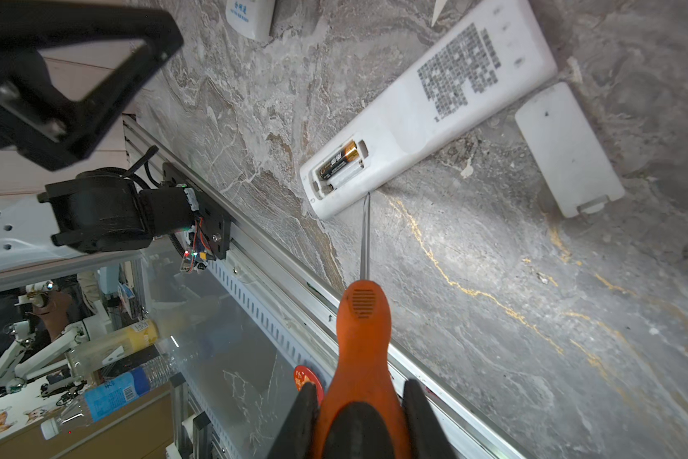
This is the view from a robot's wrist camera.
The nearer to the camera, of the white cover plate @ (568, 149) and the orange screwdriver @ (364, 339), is the orange screwdriver.
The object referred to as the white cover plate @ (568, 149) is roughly 6.2 centimeters long.
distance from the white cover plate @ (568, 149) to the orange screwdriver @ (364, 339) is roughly 13.1 centimeters
